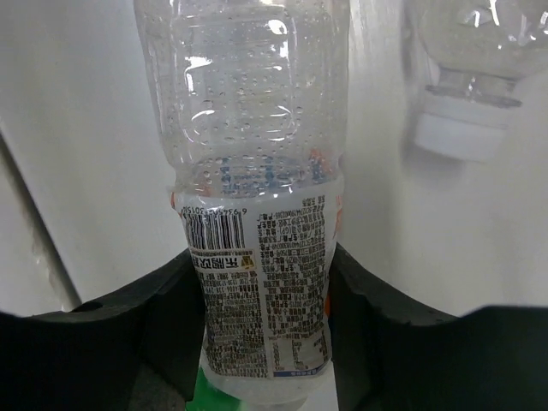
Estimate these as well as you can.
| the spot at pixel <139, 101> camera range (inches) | 7.0 |
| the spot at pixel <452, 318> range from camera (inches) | 1.3 |
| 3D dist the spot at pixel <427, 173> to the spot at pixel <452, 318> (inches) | 5.9 |
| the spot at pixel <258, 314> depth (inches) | 4.6 |
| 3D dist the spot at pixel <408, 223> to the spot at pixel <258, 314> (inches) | 4.0 |
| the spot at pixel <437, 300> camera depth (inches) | 7.5 |
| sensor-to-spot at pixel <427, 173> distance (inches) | 6.6 |
